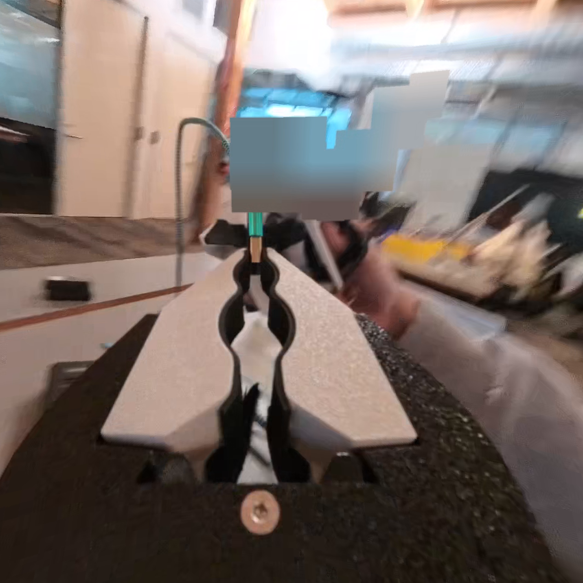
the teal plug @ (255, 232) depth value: 13.1 centimeters.
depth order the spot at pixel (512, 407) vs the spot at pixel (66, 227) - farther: The spot at pixel (66, 227).
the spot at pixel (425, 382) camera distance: 8.0 centimeters.
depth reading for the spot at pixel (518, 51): 391.8 centimeters.
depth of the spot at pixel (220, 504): 5.0 centimeters.
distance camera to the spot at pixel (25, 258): 220.2 centimeters.
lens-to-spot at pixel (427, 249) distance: 205.7 centimeters.
